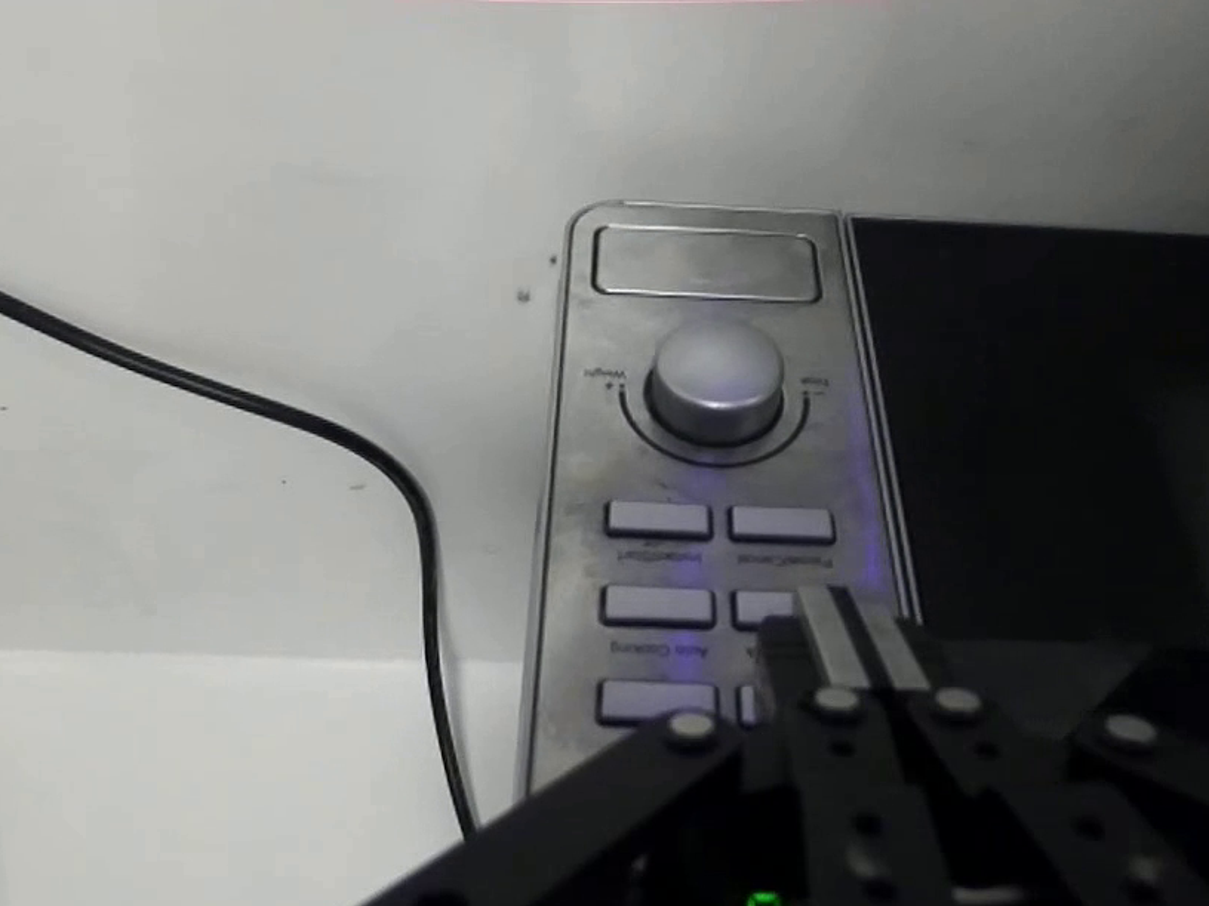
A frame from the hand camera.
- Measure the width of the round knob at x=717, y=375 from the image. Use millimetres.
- I'd say 31 mm.
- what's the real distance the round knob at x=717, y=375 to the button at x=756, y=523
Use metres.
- They're about 0.037 m apart.
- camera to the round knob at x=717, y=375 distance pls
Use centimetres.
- That's 23.2 cm.
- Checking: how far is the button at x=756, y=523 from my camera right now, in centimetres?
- That's 22.0 cm.
